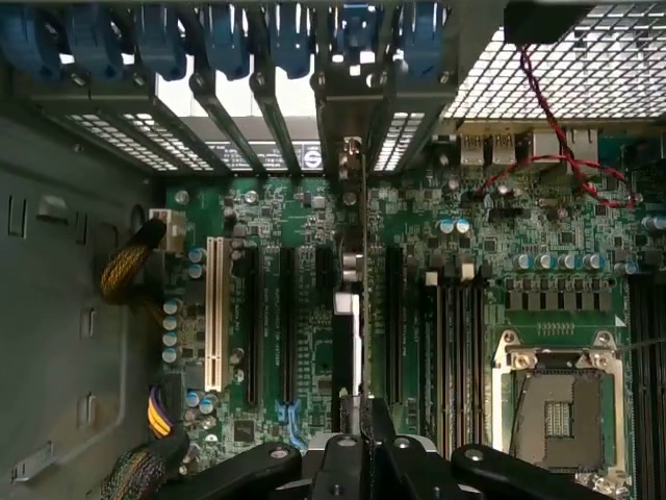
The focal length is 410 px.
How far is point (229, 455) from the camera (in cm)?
23.7
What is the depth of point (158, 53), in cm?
12.4
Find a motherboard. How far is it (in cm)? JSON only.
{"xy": [497, 320], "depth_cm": 24.0}
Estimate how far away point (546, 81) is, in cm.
16.7
